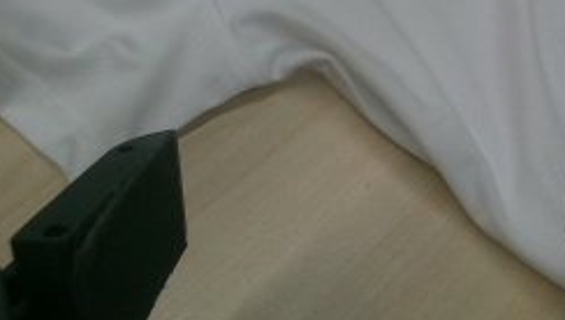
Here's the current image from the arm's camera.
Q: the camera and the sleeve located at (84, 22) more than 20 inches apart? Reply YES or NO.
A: NO
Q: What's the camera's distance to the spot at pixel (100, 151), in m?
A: 0.163
